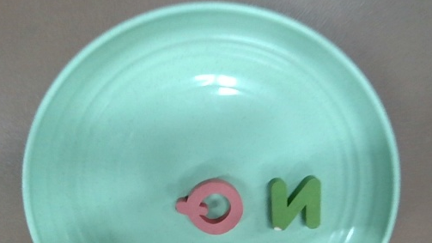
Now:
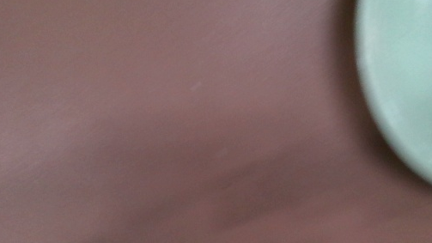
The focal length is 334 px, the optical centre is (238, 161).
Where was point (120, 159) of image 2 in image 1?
out of view
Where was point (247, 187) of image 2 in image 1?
out of view
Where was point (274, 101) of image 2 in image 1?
out of view
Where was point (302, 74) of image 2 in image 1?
[19, 227]
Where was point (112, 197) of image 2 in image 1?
out of view
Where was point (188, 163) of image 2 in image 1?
out of view
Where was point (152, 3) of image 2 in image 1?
out of view
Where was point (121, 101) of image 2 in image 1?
out of view
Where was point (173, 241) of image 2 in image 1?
out of view
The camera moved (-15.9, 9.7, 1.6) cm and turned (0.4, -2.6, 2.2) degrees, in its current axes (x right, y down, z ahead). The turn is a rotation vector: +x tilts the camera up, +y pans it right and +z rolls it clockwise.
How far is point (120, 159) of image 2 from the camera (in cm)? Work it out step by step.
Match in image 1: out of view, so can't triangulate
Estimated depth ≈ 20.3 cm
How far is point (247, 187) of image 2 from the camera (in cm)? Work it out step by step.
Match in image 1: out of view, so can't triangulate
Estimated depth ≈ 20.8 cm
